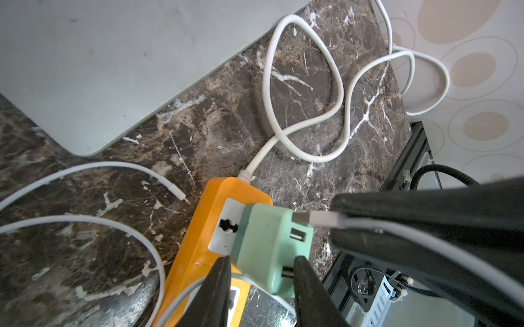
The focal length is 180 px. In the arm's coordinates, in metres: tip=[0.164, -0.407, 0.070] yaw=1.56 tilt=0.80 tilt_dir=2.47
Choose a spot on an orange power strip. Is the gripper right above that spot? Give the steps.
Orange power strip: pixel (196, 248)
Spot straight below the gripper: (259, 266)
Error right in the image ≈ -0.024 m
Error up in the image ≈ 0.003 m
Image right, in the arm's axes = (cos(yaw), sin(yaw)) = (cos(1.56), sin(1.56)) = (0.011, 1.000)
Image up, in the arm's axes = (-sin(yaw), cos(yaw)) = (-1.000, 0.011)
Move = error right · image right + error up · image up = -0.024 · (0.011, 1.000) + 0.003 · (-1.000, 0.011) = (-0.003, -0.024) m
Goal = tip + move = (0.164, -0.407) + (-0.003, -0.024) = (0.161, -0.431) m
Length of the move = √((-0.003)² + (-0.024)²) = 0.024 m
Lined up (within 0.02 m)? 0.024 ≥ 0.02, so no
